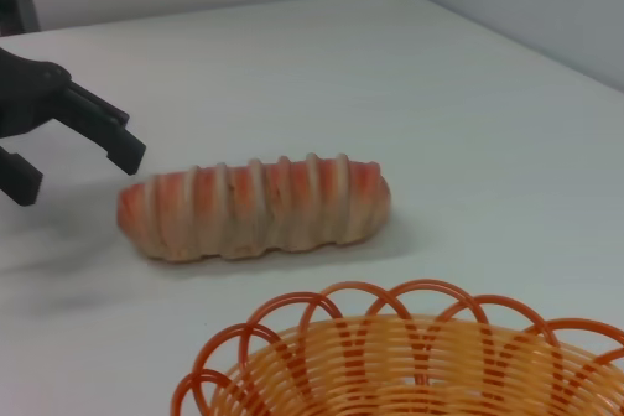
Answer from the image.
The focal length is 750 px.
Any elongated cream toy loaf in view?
Yes.

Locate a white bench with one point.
(534, 160)

